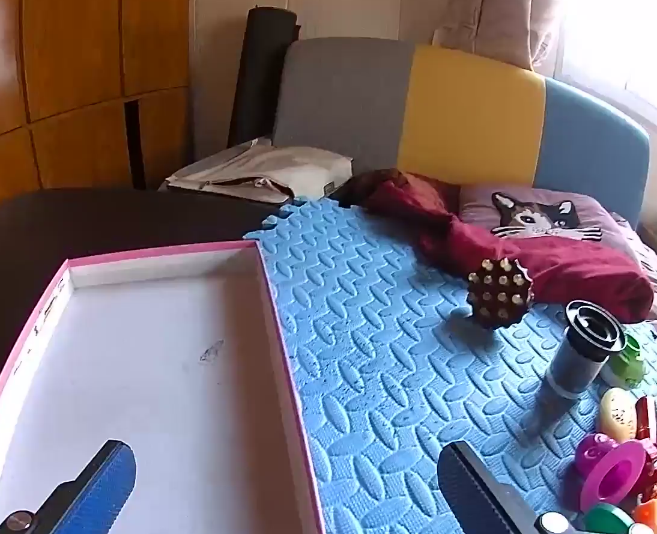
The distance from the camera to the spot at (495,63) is 842 millimeters.
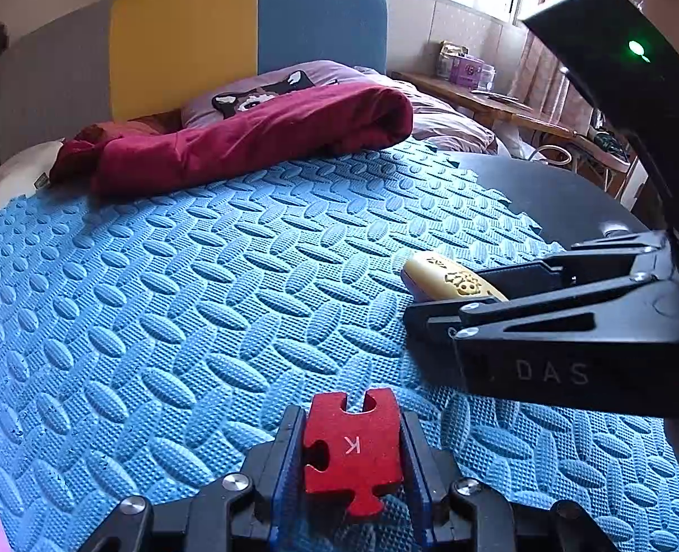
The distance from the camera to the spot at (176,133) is 267 millimeters.
